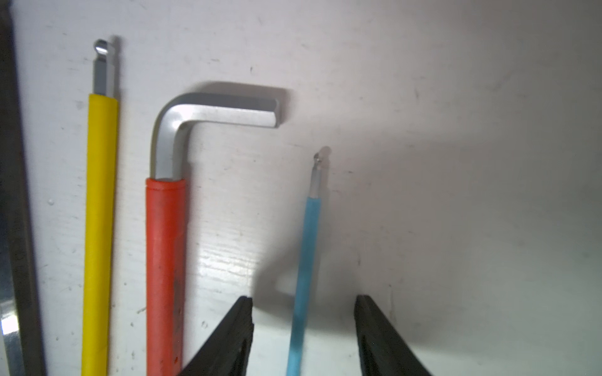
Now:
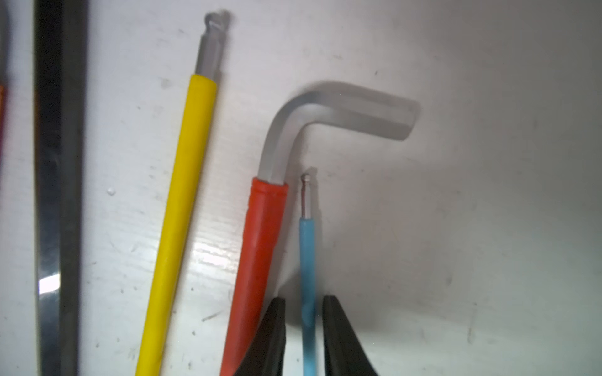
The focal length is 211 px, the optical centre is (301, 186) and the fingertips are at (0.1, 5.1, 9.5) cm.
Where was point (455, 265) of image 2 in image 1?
[361, 245]
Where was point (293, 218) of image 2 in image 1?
[199, 212]
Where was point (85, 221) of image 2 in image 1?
[35, 229]
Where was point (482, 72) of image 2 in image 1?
[349, 53]
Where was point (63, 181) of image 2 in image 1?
[8, 196]
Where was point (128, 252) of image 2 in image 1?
[70, 253]
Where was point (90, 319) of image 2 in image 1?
[49, 315]
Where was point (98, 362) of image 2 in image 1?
[60, 353]
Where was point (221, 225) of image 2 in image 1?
[140, 223]
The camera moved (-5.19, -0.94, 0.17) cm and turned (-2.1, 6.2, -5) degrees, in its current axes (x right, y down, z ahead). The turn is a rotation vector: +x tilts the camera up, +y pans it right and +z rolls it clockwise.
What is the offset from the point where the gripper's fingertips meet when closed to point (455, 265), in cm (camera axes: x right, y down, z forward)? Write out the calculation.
Same point in image 1: (361, 245)
Lens distortion: small
With the camera's turn undone = (361, 245) rotated by (2.1, -6.2, 5) degrees = (332, 239)
Shift in x = 332 - 455 = -123 px
Pixels from centre = 332 - 301 = 31 px
Depth = (focal length * move right - pixels from centre * move ahead) / shift = (211 * (-5.19) - 31 * 0.17) / (-123) = (-1095.09 - 5.27) / (-123) = -1100.36 / (-123) = 8.9 cm
Right of the camera: about 6.5 cm
Down from the camera: about 3.2 cm
Offset = (right, down, depth) - fingertips = (6.5, 3.2, 8.9) - (0.1, 5.1, 9.5) = (6.4, -1.9, -0.6) cm
Between the fingers? no
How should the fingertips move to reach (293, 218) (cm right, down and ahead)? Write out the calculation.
Same point in image 1: (199, 212)
Lens distortion: small
With the camera's turn undone = (199, 212) rotated by (2.1, -6.2, 5) degrees = (168, 195)
Shift in x = 168 - 293 = -125 px
Pixels from centre = 168 - 301 = -133 px
Depth = (focal length * move right - pixels from centre * move ahead) / shift = (211 * (-5.19) - (-133) * 0.17) / (-125) = (-1095.09 - (-22.61)) / (-125) = -1072.48 / (-125) = 8.6 cm
Right of the camera = (x - centre x) * depth / focal length = (293 - 301) * 8.6 / 211 = -0.3 cm
Down from the camera = (y - centre y) * depth / focal length = (218 - 186) * 8.6 / 211 = 1.3 cm
Offset = (right, down, depth) - fingertips = (-0.3, 1.3, 8.6) - (0.1, 5.1, 9.5) = (-0.4, -3.8, -0.9) cm
Between the fingers? no
